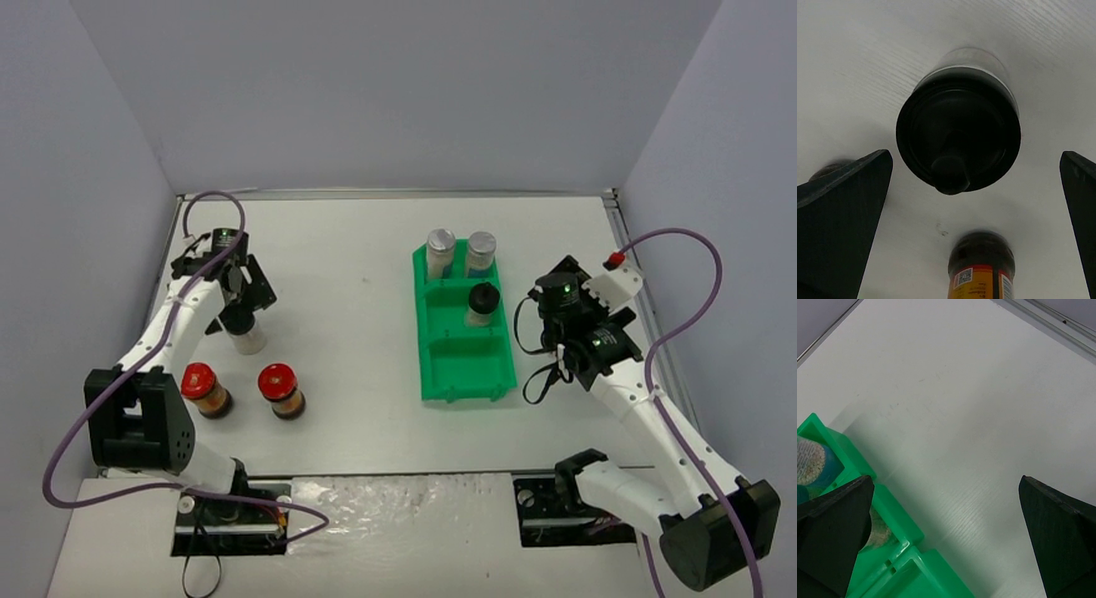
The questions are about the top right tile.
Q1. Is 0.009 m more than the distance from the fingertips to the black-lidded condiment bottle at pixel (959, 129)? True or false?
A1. false

